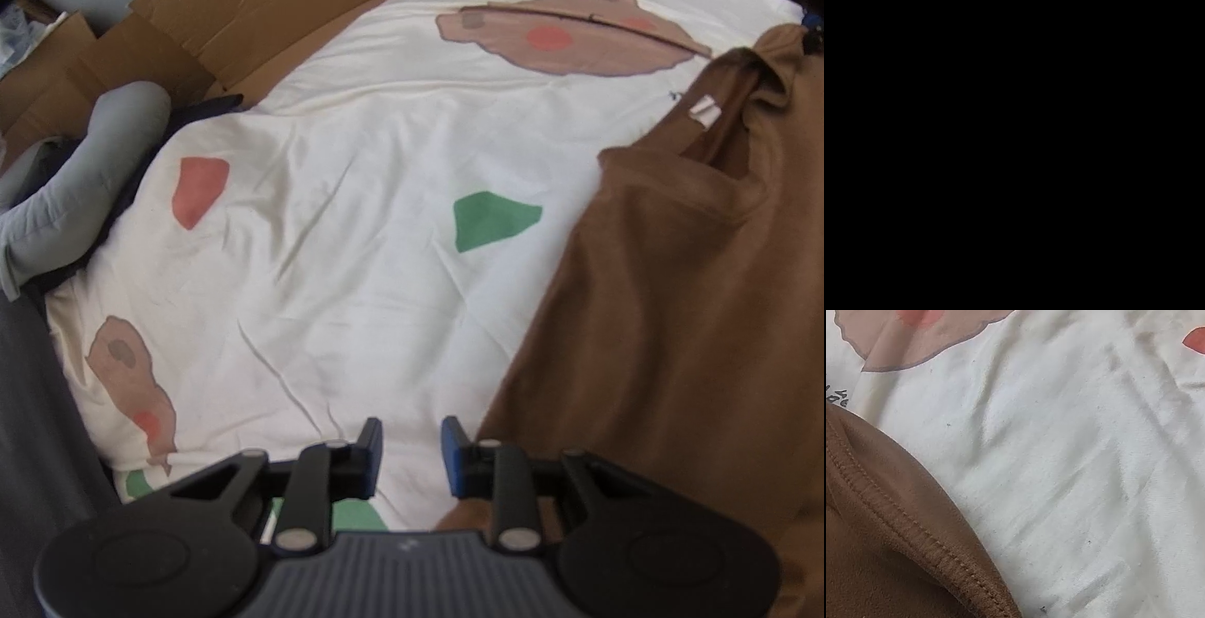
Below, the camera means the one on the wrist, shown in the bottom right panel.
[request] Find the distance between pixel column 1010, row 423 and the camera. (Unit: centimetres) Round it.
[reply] 21cm
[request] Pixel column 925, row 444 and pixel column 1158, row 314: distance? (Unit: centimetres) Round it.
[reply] 18cm
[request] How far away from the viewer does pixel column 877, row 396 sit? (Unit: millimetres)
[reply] 220mm
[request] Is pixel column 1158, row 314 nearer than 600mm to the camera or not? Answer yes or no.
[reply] yes
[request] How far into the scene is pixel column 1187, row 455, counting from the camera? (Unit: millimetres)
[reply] 193mm
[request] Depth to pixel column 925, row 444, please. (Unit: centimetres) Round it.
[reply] 20cm
